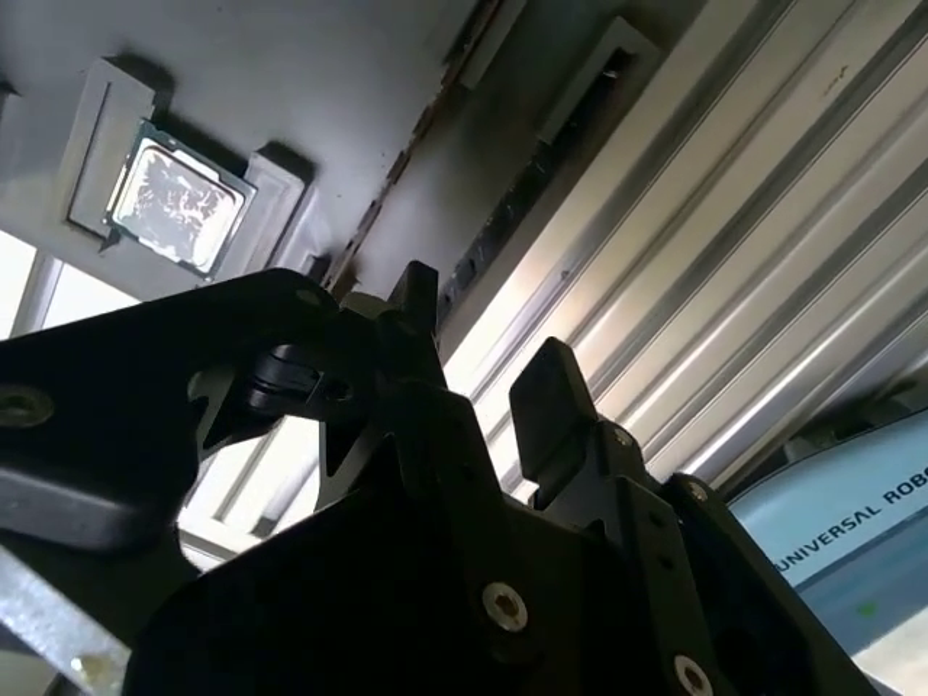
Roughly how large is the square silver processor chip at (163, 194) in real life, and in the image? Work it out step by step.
True size ~ 3.5 cm
Edge pixels: (125, 173), (232, 233)
Size in the image = sqrt((232 - 125)**2 + (233 - 173)**2) = 123 px
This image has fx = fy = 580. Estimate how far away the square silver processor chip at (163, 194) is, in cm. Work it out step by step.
Depth = focal length * true size / size in the image = 580 * 3.5 / 123 = 16.5 cm
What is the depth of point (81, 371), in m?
0.07
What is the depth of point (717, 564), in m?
0.10
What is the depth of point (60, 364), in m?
0.07
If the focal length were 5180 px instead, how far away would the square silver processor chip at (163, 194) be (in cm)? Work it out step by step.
Depth = focal length * true size / size in the image = 5180 * 3.5 / 123 = 147.4 cm
